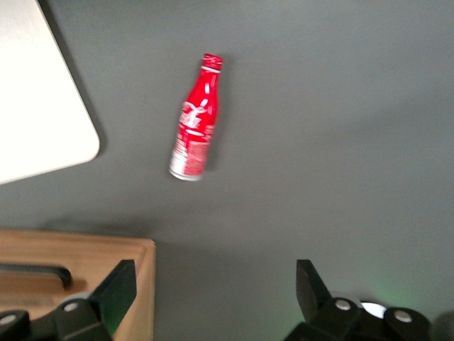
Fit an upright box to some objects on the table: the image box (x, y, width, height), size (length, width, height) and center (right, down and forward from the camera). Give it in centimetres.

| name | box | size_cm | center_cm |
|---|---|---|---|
| red coca-cola bottle | [170, 54, 52, 127] | [18.3, 5.1, 5.2] | [-4.3, -7.9, 41.5] |

